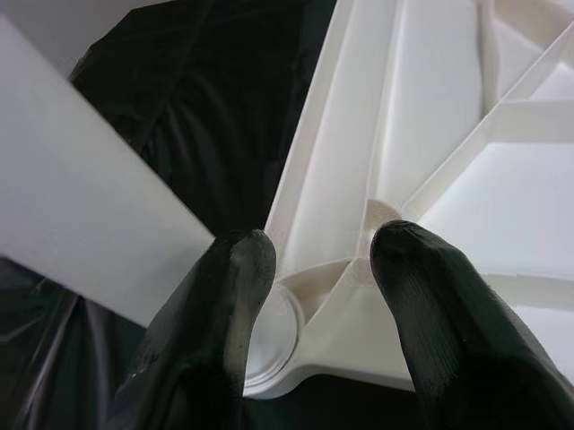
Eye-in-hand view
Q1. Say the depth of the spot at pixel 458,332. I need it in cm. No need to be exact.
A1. About 6 cm.

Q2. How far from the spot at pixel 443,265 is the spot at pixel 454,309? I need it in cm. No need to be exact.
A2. Somewhere around 1 cm.

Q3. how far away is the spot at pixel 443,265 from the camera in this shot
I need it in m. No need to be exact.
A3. It's 0.07 m away.

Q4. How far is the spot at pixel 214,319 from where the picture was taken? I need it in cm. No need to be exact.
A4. Approximately 6 cm.

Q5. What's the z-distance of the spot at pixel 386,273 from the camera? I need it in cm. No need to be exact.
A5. 9 cm or so.

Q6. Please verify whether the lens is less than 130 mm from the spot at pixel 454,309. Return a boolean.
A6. True

